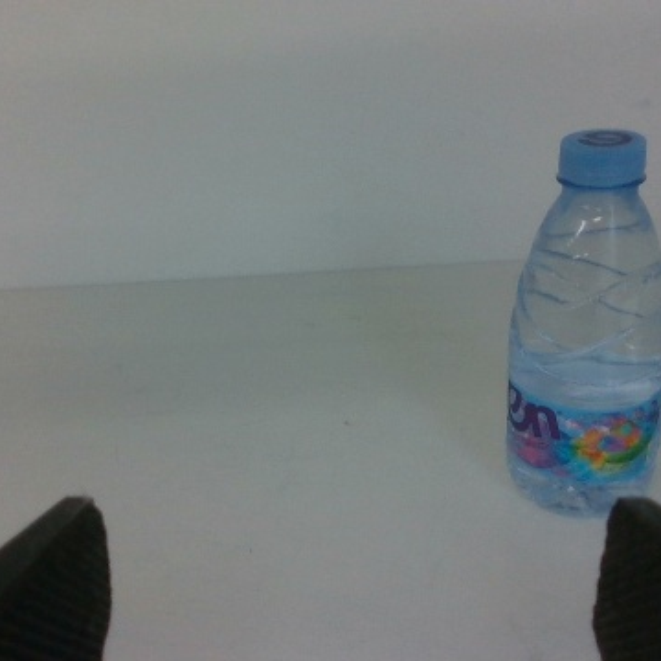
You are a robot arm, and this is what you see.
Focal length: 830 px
If the image were mistakenly rotated 180 degrees, which side of centre would the blue cap at pixel (603, 153) land on, right or left?
left

Would a sleeve tailored to the blue cap at pixel (603, 153) be too loose on the bottle at pixel (592, 314)?
no

In top-left-origin pixel coordinates, is the y of the bottle at pixel (592, 314) minus the y of the blue cap at pixel (603, 153) negative or positive?
positive

When packing a bag, which of the bottle at pixel (592, 314) or the blue cap at pixel (603, 153) is the less bulky item to fit in?
the blue cap

